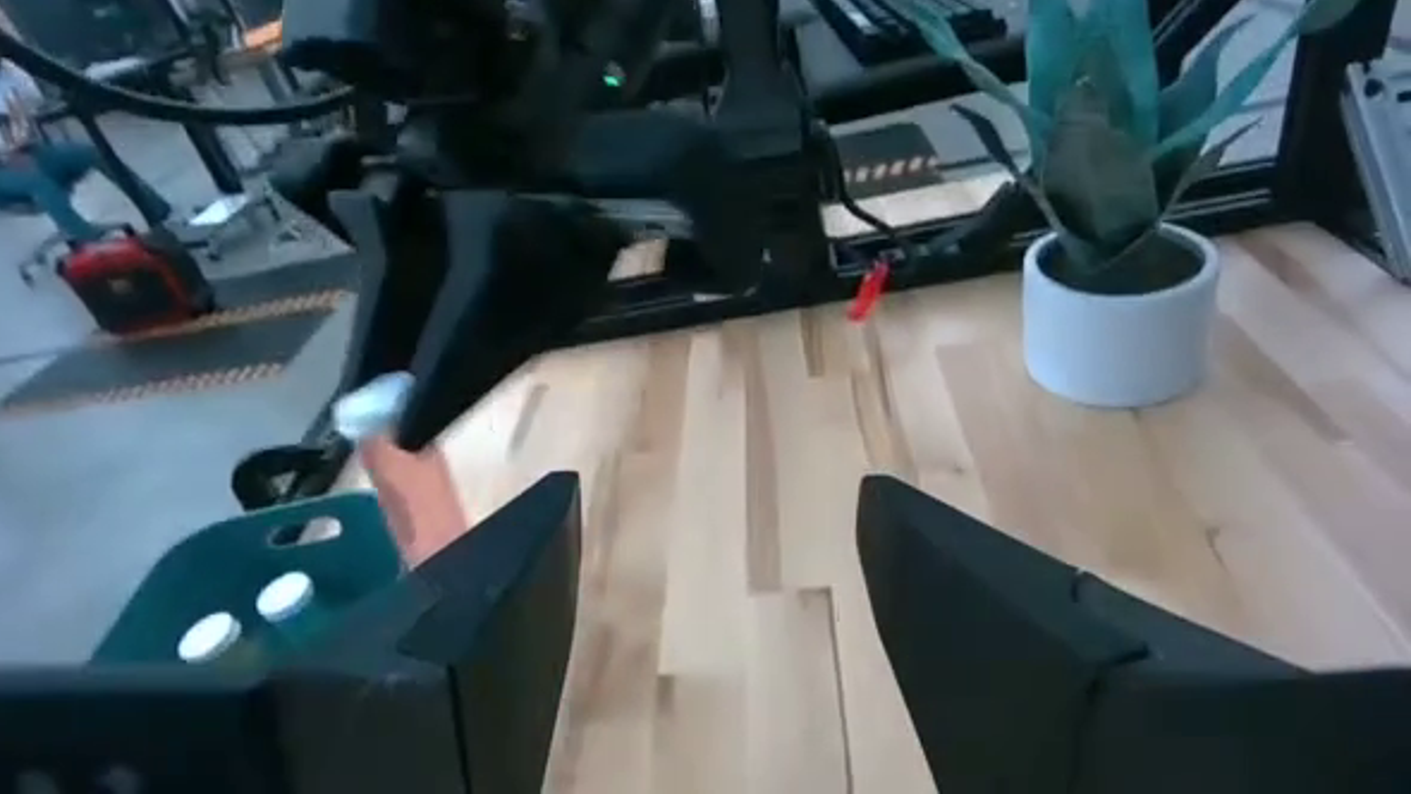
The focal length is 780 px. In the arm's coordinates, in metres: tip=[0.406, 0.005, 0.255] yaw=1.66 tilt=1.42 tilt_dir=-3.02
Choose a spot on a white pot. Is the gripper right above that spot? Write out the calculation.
White pot: pixel (1115, 347)
Where the gripper would land: below the picture
Error right in the picture: about 0.208 m
Error up in the picture: about 0.289 m
Picture right, in the arm's axes = (cos(yaw), sin(yaw)) = (cos(1.66), sin(1.66)) = (-0.089, 0.996)
Picture up, in the arm's axes = (-sin(yaw), cos(yaw)) = (-0.996, -0.089)
Move = error right * picture right + error up * picture up = 0.208 * (-0.089, 0.996) + 0.289 * (-0.996, -0.089) = (-0.306, 0.181) m
Goal = tip + move = (0.406, 0.005) + (-0.306, 0.181) = (0.100, 0.186) m
Length of the move = sqrt((-0.306)^2 + 0.181^2) = 0.356 m
Lined up (within 0.02 m)? 0.356 >= 0.02, so no
